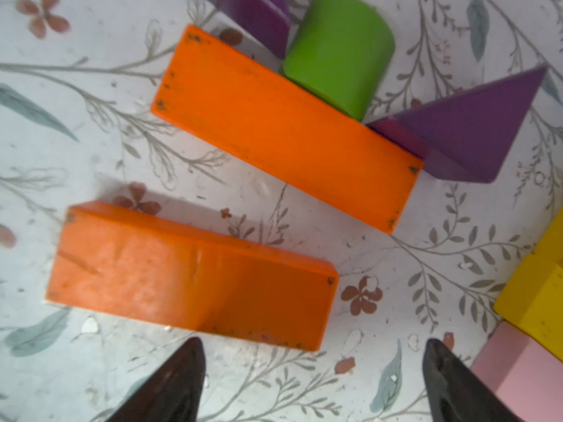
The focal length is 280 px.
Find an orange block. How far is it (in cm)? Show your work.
Pixel: (141, 267)
Edges: (58, 247), (328, 315)
Size in the image = √((328 - 58)² + (315 - 247)²) = 278 px
Real size ≈ 8.8 cm
Depth = focal length · real size / size in the image = 280 · 8.8 / 278 = 8.9 cm
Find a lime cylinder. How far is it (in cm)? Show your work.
Pixel: (344, 44)
Edges: (298, 31), (384, 72)
Size in the image = √((384 - 298)² + (72 - 31)²) = 95 px
Real size ≈ 3.2 cm
Depth = focal length · real size / size in the image = 280 · 3.2 / 95 = 9.4 cm
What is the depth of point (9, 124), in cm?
9.1
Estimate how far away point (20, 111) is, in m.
0.09
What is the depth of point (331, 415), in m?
0.12
